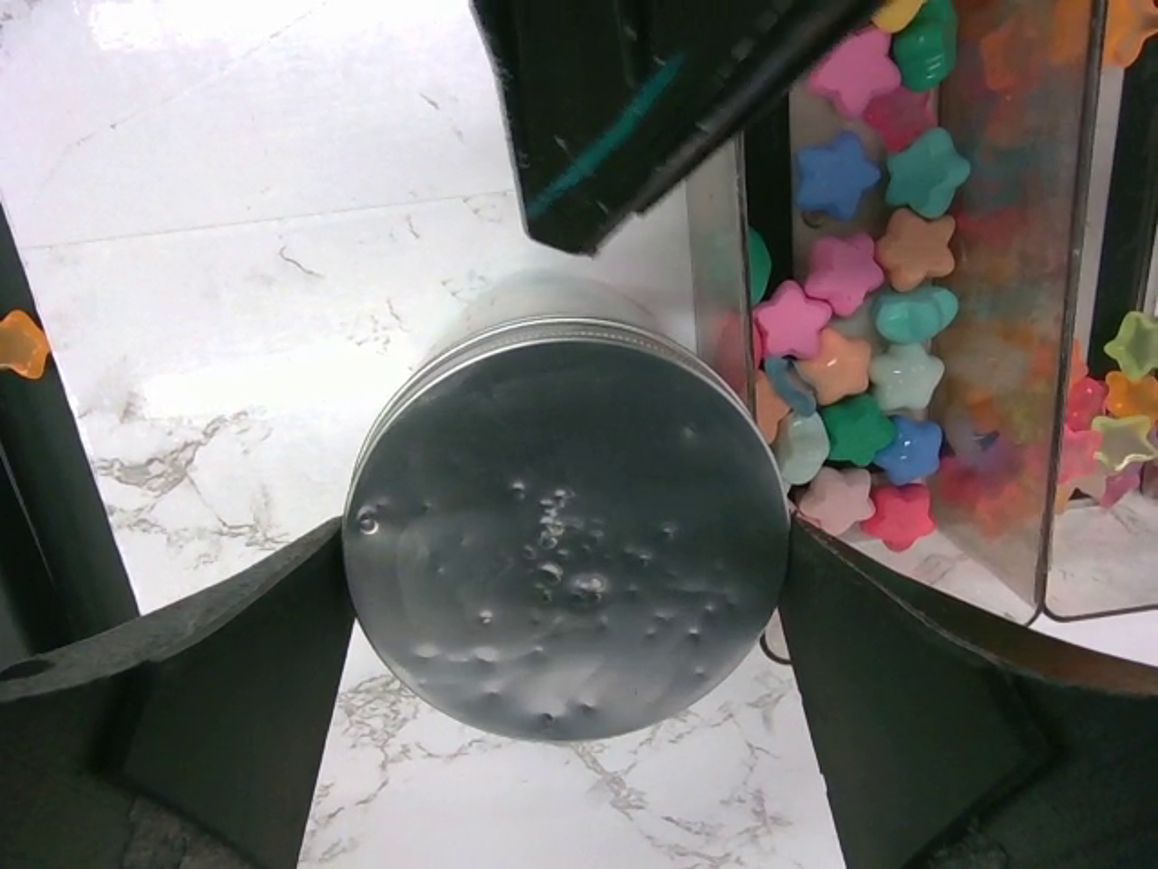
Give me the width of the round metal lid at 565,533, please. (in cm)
8.2 centimeters
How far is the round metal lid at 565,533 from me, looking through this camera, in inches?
5.1 inches
